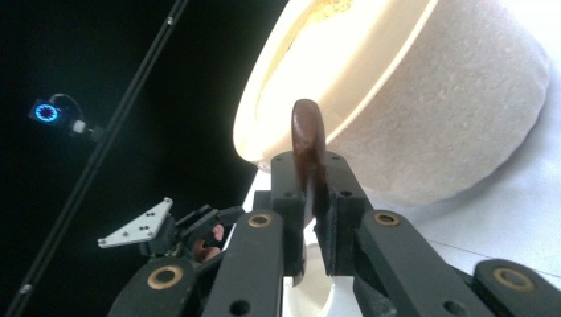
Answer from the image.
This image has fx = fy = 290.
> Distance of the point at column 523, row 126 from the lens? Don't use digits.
sixteen centimetres
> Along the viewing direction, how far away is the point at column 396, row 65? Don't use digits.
twelve centimetres
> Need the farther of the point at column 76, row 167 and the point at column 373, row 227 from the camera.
the point at column 76, row 167
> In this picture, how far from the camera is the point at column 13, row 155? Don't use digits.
ninety-seven centimetres
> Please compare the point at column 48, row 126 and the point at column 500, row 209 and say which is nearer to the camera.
the point at column 500, row 209
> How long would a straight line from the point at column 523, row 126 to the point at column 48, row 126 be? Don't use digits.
one hundred twenty-eight centimetres
